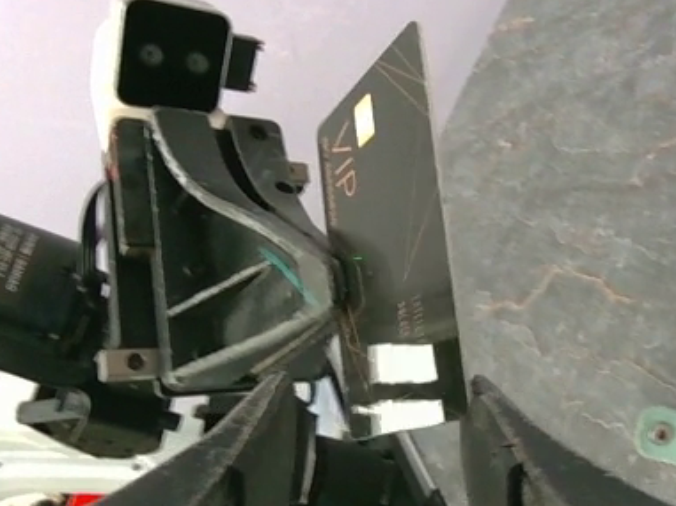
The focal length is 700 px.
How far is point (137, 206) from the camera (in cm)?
23.8
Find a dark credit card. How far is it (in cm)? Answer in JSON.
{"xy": [375, 142], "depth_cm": 16.6}
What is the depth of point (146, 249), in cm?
23.7
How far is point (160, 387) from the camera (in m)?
0.233
